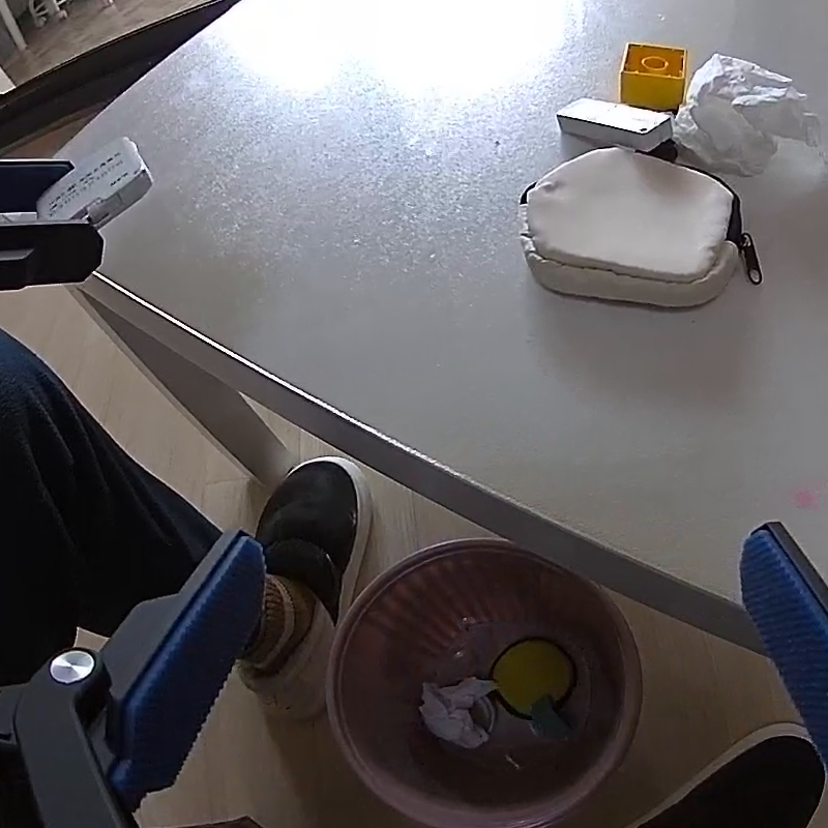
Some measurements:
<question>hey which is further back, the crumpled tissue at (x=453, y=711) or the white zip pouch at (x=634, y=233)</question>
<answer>The crumpled tissue, I'd say.</answer>
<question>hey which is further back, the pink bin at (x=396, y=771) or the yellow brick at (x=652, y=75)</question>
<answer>The pink bin, I'd say.</answer>
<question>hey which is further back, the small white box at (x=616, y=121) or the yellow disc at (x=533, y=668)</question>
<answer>The yellow disc, I'd say.</answer>
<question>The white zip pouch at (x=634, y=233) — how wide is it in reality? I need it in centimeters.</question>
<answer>Approximately 8.9 centimeters.</answer>
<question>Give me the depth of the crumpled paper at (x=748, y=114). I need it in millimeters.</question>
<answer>Maybe 243 millimeters.</answer>
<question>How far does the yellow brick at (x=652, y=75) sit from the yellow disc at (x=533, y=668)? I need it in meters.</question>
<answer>I get 0.499 meters.</answer>
